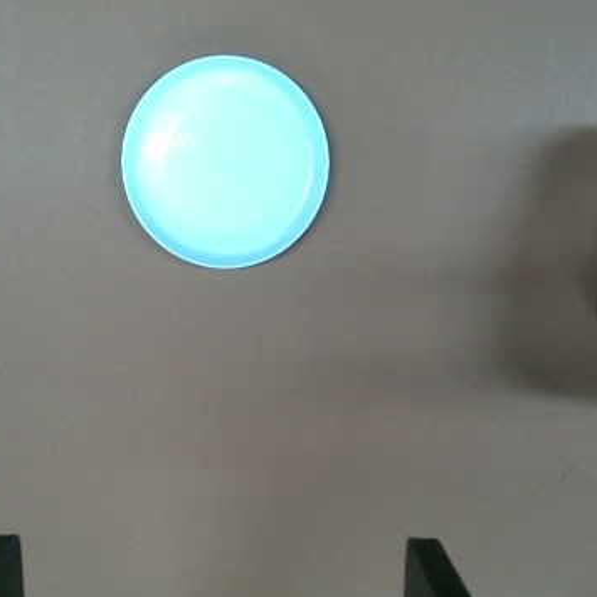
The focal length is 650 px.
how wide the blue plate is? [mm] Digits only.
184

